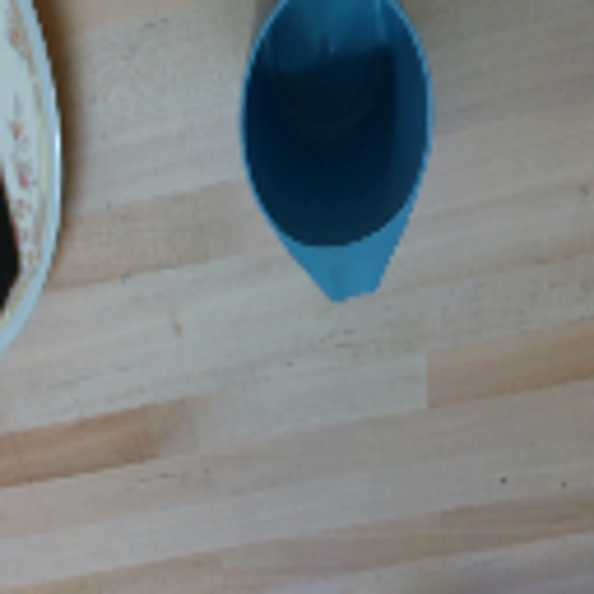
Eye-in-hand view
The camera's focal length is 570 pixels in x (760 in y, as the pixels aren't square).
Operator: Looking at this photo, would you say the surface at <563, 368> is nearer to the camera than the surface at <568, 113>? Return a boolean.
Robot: False
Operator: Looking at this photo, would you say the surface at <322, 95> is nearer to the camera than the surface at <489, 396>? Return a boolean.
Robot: True
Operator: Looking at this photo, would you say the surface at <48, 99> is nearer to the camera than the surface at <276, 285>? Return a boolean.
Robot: True
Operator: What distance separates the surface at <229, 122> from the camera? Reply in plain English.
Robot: 33.1 cm from the camera.
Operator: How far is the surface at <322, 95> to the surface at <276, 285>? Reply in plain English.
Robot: Around 9.4 cm, point to point.
